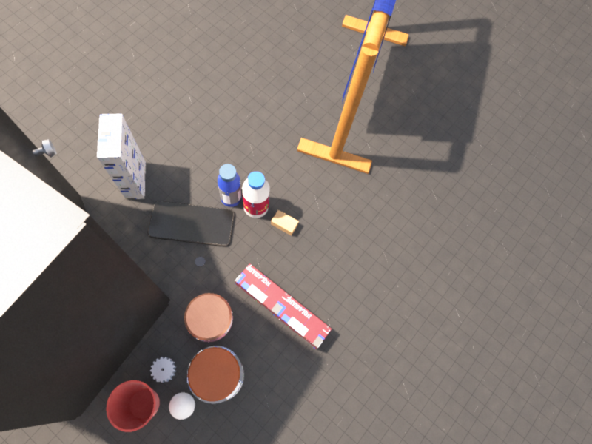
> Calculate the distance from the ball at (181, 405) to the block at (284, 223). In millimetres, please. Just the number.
377
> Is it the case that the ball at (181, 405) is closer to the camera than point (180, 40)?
Yes.
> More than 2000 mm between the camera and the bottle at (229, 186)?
No.
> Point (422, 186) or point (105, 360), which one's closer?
point (105, 360)
